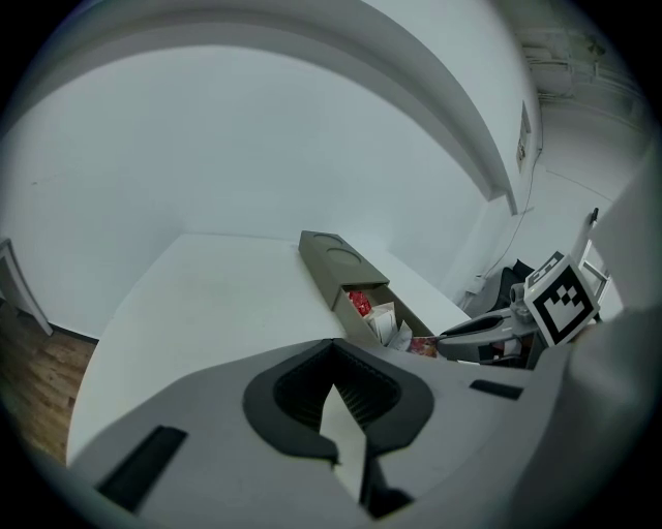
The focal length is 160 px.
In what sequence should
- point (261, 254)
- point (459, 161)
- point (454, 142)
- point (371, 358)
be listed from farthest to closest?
point (459, 161) → point (454, 142) → point (261, 254) → point (371, 358)

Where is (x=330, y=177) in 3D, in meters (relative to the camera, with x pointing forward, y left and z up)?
(0.461, 0.004, 0.279)

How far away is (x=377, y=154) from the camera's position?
18.53 inches

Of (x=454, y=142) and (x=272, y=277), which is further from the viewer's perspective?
(x=454, y=142)

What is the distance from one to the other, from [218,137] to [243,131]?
0.224ft

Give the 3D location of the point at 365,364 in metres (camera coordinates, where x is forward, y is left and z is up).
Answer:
(0.071, -0.017, -0.051)

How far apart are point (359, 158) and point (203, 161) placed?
470mm

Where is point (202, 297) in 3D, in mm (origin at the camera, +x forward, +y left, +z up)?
(215, 217, -55)

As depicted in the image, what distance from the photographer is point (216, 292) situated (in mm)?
234

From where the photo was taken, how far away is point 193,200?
1.109 ft

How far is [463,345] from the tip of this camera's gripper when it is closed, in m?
0.15

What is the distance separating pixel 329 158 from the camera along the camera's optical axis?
0.43 m

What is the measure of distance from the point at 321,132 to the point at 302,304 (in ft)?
1.55

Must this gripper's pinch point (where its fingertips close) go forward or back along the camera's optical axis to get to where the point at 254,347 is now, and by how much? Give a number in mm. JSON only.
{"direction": "forward", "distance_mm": 70}

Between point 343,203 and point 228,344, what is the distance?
1.674 feet

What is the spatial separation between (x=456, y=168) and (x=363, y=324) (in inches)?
38.02

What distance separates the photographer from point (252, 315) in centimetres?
22.3

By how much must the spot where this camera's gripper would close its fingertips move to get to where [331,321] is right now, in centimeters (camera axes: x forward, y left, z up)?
(14.8, 0.8, -4.6)

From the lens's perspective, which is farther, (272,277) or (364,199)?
(364,199)

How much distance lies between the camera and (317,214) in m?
0.51

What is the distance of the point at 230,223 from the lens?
16.30 inches

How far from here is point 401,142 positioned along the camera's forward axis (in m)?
0.47

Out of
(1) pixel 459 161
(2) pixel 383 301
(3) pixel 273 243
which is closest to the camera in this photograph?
(2) pixel 383 301

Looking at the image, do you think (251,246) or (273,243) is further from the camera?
(273,243)

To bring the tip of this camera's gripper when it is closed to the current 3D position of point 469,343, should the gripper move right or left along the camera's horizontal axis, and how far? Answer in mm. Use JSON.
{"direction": "right", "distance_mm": 147}

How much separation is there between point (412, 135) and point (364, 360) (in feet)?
2.44

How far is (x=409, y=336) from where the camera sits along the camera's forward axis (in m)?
0.21
